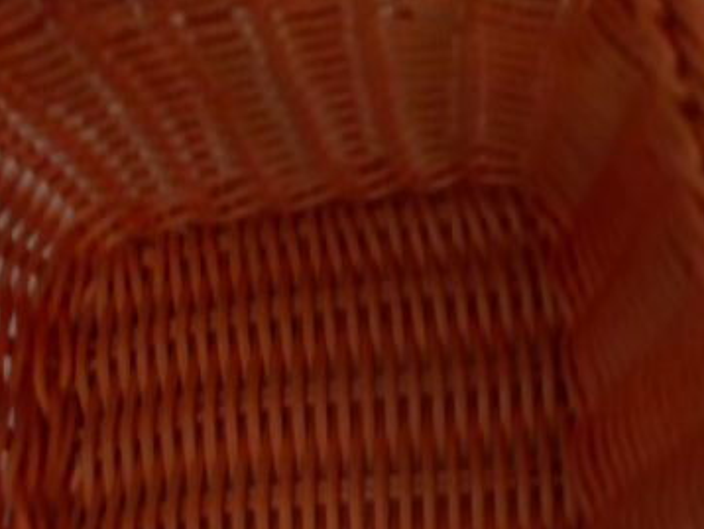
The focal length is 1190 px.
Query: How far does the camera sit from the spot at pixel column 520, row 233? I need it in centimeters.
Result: 32.5
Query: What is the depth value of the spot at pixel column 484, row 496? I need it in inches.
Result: 11.8
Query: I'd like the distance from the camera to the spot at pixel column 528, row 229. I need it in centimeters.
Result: 32.5
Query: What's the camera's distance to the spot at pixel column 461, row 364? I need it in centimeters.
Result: 31.4
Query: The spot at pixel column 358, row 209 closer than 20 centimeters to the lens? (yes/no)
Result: No.
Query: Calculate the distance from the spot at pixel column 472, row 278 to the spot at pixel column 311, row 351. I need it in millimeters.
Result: 48
